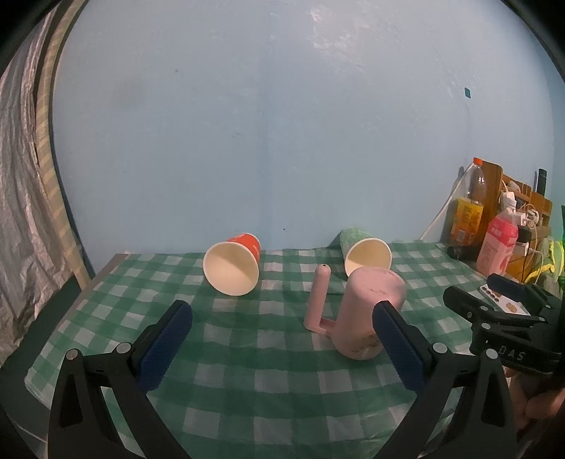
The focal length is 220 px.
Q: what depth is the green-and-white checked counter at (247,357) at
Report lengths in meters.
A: 0.224 meters
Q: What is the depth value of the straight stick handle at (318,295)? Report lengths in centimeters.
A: 24.5 centimeters
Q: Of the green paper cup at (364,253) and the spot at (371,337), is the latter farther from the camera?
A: no
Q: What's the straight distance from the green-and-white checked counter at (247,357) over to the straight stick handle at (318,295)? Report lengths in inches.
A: 4.4 inches
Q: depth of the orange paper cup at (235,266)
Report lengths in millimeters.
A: 356 millimeters
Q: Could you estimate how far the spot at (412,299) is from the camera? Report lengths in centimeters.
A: 31.5 centimeters
